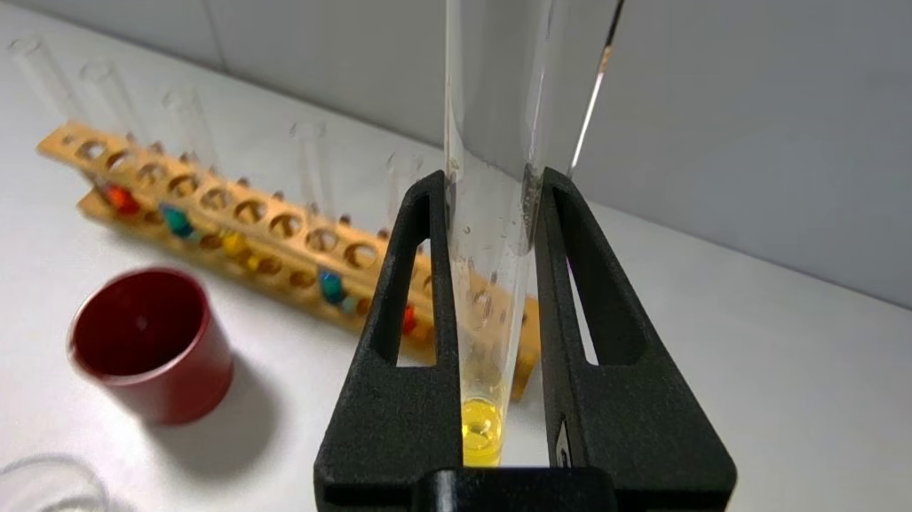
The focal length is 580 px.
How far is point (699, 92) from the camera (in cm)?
42.7
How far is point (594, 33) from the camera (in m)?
0.429
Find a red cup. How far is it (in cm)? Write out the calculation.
Location: (147, 345)
Opposite edges: (96, 292), (225, 393)
Size in the image = √((225 − 96)² + (393 − 292)²) = 164 px
True size ≈ 10.7 cm
Depth = focal length × true size / size in the image = 580 × 10.7 / 164 = 37.8 cm
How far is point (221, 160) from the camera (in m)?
0.568
